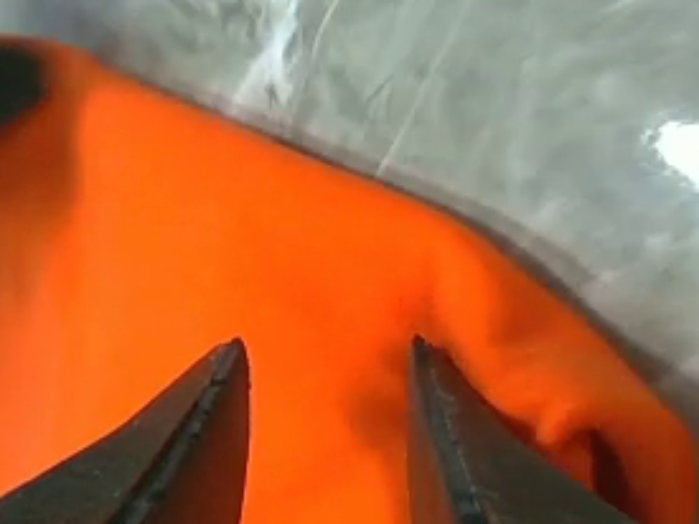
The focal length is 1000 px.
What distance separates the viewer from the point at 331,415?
0.171m

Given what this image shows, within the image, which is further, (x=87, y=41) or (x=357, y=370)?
(x=87, y=41)

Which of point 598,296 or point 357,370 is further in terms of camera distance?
point 357,370

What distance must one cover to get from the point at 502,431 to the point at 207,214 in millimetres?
112

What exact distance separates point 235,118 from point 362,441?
0.252 feet

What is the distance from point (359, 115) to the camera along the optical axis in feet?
0.552

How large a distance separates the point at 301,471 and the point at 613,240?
0.078m

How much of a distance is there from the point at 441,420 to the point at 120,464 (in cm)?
3.5

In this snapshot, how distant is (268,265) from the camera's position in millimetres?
186

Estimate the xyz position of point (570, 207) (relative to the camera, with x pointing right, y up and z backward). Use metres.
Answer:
(0.029, 0.007, -0.130)

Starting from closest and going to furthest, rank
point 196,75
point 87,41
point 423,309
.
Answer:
point 423,309, point 196,75, point 87,41

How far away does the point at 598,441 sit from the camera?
11.9cm

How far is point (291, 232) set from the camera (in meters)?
0.180

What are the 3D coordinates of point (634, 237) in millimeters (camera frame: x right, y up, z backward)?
(35, 3, -122)

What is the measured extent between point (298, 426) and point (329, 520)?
0.017m

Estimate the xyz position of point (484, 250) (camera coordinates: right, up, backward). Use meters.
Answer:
(0.019, 0.002, -0.140)

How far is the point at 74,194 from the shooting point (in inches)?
10.22

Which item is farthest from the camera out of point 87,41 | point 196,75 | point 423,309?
point 87,41

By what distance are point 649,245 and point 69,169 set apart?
0.180 m

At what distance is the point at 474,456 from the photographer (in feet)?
0.320

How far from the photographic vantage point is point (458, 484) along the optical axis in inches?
3.64

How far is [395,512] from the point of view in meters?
0.159
